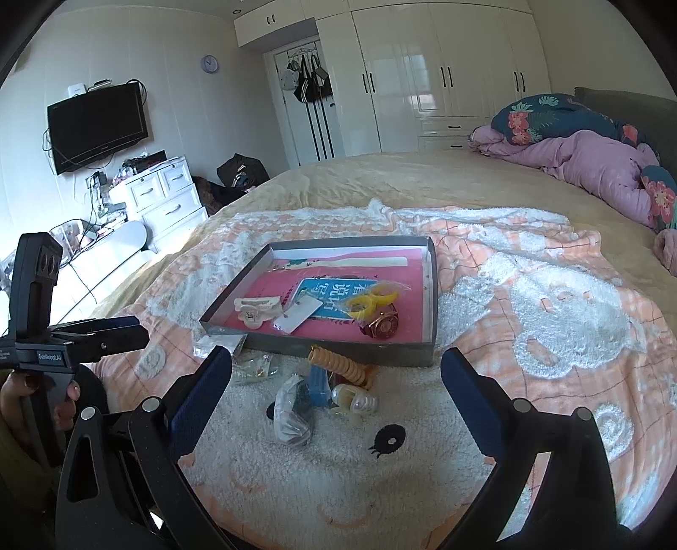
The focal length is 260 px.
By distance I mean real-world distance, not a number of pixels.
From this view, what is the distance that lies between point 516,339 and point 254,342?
0.309 meters

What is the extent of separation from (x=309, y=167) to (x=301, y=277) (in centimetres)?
130.5

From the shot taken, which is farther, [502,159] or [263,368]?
[502,159]

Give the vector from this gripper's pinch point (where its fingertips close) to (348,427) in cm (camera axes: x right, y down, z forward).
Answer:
(0.9, 9.9, 7.8)

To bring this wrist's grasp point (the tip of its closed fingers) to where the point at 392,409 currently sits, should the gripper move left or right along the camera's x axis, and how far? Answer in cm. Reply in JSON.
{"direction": "right", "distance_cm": 5.0}

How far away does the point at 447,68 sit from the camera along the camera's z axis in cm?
174.2

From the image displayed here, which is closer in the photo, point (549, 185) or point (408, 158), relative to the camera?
point (549, 185)

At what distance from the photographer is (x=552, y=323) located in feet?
0.783

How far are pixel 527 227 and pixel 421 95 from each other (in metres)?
2.365

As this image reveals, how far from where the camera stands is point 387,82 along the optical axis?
2018 mm

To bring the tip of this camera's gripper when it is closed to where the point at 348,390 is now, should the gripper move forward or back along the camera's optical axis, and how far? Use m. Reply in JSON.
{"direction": "forward", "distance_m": 0.077}

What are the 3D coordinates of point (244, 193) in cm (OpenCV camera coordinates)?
(-78.4, -72.6, 204.5)

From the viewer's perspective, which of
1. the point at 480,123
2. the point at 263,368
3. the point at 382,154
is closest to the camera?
the point at 263,368

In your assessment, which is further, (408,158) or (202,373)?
(408,158)

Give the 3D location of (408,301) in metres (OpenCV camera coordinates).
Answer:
(0.097, 0.032, 0.340)

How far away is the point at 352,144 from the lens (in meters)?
2.533

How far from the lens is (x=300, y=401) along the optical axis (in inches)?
8.74

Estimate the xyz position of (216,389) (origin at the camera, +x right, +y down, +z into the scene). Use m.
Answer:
(-0.047, 0.043, 0.087)

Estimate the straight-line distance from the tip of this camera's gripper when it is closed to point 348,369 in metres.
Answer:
0.114

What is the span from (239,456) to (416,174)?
106.2 centimetres

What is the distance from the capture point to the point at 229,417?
9.07 inches

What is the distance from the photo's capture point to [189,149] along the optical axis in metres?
1.803

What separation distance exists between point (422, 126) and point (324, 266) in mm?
2490

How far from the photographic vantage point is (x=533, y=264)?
31.1cm

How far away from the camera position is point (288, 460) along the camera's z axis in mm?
182

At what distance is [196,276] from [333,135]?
3188mm

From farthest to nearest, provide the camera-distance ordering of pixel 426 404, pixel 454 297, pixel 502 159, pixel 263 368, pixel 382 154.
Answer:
pixel 382 154, pixel 502 159, pixel 454 297, pixel 263 368, pixel 426 404
